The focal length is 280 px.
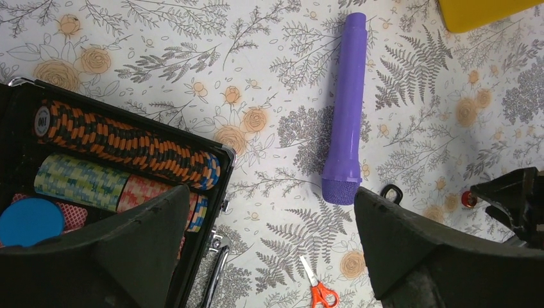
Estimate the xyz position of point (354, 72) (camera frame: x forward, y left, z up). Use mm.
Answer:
(328, -97, 101)

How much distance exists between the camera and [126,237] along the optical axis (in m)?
0.086

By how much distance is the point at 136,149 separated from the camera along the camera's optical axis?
0.858 feet

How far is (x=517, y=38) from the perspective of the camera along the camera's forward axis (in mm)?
443

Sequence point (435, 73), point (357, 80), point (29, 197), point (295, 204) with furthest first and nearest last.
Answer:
point (435, 73) → point (295, 204) → point (357, 80) → point (29, 197)

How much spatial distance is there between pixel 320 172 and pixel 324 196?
1.45 inches

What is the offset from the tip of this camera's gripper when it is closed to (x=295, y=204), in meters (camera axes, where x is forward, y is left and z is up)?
(0.201, -0.030, -0.041)

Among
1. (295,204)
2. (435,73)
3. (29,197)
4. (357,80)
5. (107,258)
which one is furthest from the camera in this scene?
(435,73)

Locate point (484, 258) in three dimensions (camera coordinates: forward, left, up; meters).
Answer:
(0.056, -0.043, -0.021)

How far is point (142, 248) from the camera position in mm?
96

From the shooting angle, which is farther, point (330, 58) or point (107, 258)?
point (330, 58)

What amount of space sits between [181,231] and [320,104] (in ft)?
0.860

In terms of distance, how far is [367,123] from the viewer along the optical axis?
0.374 metres

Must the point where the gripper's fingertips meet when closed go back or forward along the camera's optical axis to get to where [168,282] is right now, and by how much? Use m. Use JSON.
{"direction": "back", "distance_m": 0.029}

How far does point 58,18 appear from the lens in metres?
0.269

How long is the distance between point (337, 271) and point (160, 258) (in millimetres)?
316

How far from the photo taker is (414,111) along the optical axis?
1.295ft

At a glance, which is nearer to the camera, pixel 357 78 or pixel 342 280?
pixel 357 78

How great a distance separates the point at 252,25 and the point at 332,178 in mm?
201

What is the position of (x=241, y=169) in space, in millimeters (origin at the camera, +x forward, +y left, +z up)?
(328, 38, -14)

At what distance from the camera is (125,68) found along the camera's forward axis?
11.32 inches

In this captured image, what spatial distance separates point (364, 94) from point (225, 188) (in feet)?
0.733

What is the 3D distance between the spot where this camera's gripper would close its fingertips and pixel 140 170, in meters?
0.176

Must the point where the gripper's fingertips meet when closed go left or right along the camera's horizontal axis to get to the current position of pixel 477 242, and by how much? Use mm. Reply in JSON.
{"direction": "right", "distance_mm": 59}

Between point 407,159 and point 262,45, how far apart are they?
0.841 feet

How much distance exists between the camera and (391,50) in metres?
0.378

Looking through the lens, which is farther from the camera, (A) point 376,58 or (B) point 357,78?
(A) point 376,58
